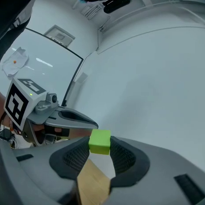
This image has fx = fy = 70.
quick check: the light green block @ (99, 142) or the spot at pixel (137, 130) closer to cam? the light green block @ (99, 142)
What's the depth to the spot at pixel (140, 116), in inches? 13.9 inches
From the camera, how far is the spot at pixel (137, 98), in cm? 40.0 centimeters
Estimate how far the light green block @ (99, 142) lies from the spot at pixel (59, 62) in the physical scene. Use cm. 83.9 centimeters
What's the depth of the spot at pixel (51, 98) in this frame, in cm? 12.7 centimeters
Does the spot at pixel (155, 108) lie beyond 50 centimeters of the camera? no
